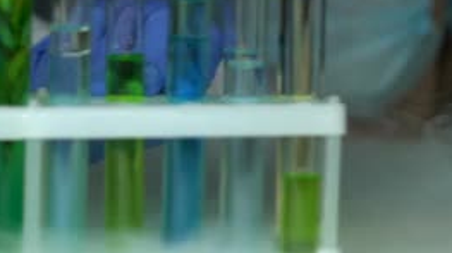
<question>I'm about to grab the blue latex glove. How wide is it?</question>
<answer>0.11 m.</answer>
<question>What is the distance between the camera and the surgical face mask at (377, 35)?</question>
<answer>1.58 m.</answer>
